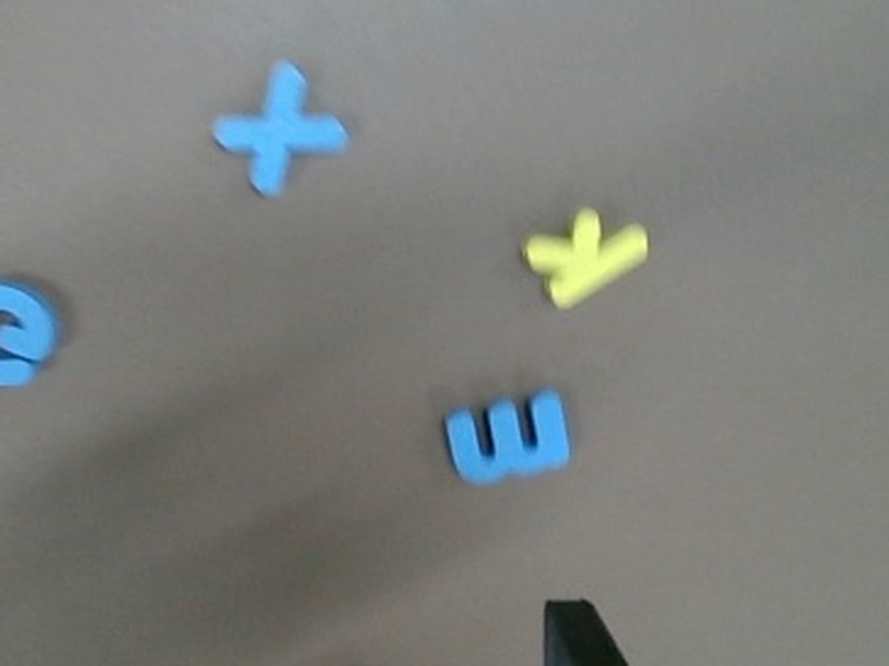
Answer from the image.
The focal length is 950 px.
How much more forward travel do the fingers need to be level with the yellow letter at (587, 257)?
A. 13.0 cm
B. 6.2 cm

A

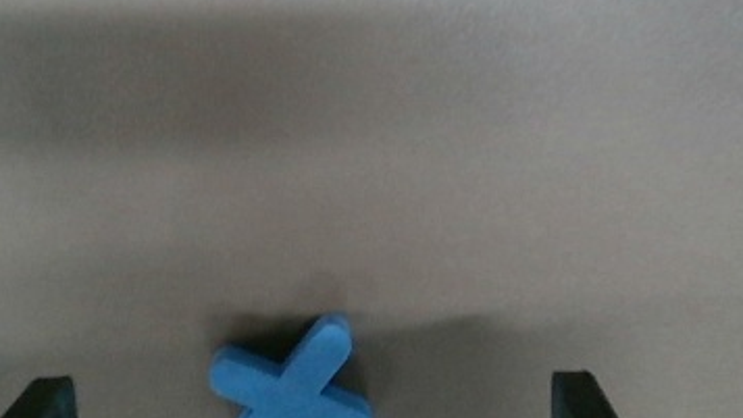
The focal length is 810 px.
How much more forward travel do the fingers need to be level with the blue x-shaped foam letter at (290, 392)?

0.9 cm

